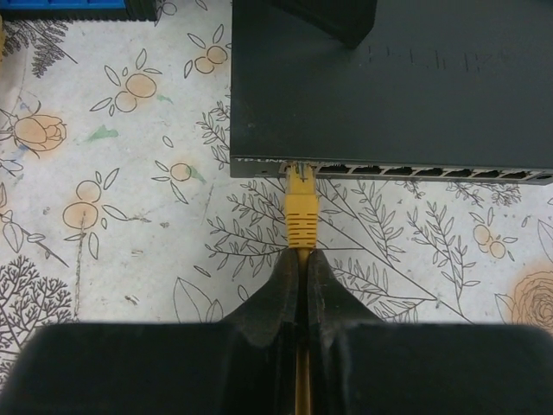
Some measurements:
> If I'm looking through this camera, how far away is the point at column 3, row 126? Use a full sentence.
The picture puts the point at column 3, row 126 at a depth of 6.2 inches.
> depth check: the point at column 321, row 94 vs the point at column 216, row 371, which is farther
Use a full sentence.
In this photo, of the point at column 321, row 94 and the point at column 216, row 371, the more distant one is the point at column 321, row 94.
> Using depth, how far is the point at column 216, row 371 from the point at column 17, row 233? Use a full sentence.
The Euclidean distance from the point at column 216, row 371 to the point at column 17, row 233 measures 5.9 inches.
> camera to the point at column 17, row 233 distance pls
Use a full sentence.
The point at column 17, row 233 appears at a camera distance of 5.9 inches.
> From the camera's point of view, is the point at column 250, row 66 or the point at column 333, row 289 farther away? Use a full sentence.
For the point at column 333, row 289 versus the point at column 250, row 66, the deeper object is the point at column 250, row 66.
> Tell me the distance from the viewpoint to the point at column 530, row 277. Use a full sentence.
The range from the camera to the point at column 530, row 277 is 6.6 inches.
